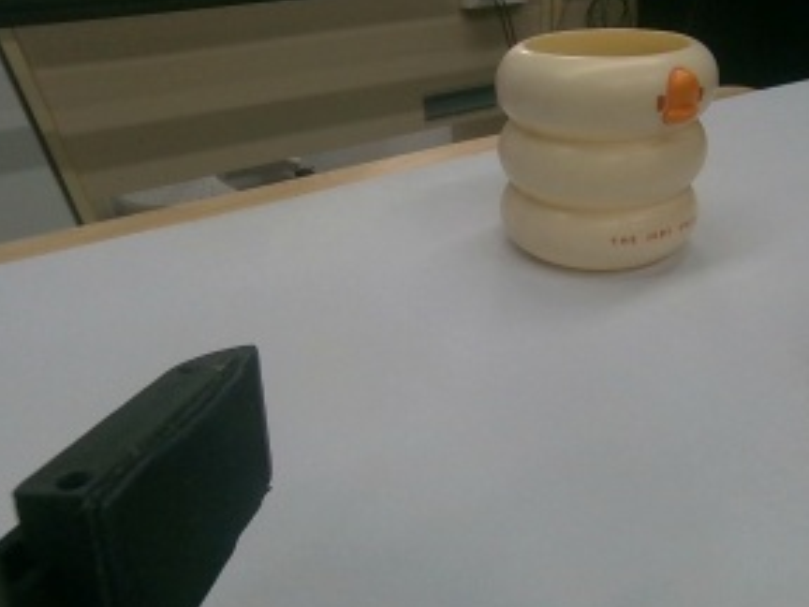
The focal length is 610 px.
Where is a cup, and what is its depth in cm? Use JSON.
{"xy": [605, 147], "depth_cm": 26.9}
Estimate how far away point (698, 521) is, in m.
0.180
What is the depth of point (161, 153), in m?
1.298
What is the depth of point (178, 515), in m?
0.069
